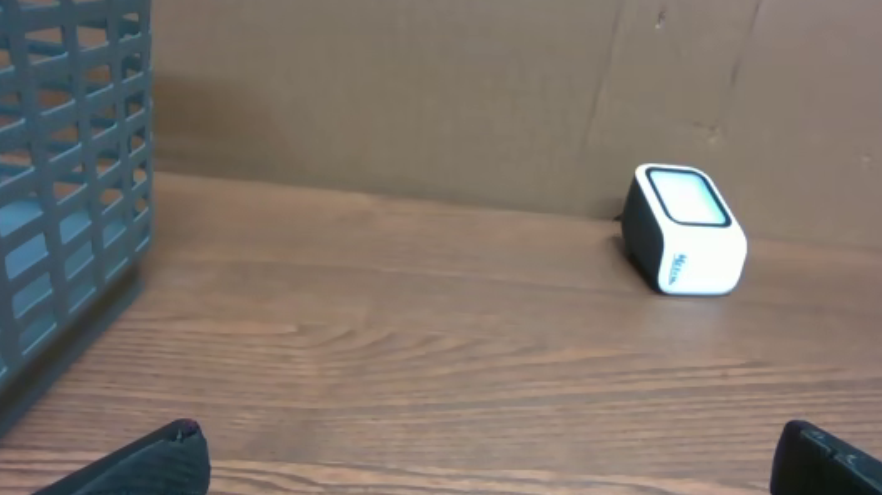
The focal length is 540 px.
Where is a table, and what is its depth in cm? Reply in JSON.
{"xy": [447, 377], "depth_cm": 37.3}
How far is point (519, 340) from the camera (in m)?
0.42
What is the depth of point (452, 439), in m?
0.33
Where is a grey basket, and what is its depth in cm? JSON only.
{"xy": [29, 177], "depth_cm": 24.6}
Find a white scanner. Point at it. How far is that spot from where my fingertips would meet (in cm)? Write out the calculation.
Where the fingertips would meet: at (475, 451), depth ~ 9.5 cm
White scanner: at (687, 234), depth ~ 49.3 cm
Ahead = object depth - fingertip depth = 49.3 - 9.5 = 39.8 cm
Right of the fingertips ~ 18.9 cm
Down from the fingertips ~ -5.7 cm
Distance = sqrt(ahead**2 + right**2 + down**2) = sqrt(39.8**2 + 18.9**2 + (-5.7)**2) = 44.4 cm
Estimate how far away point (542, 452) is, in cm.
32.7
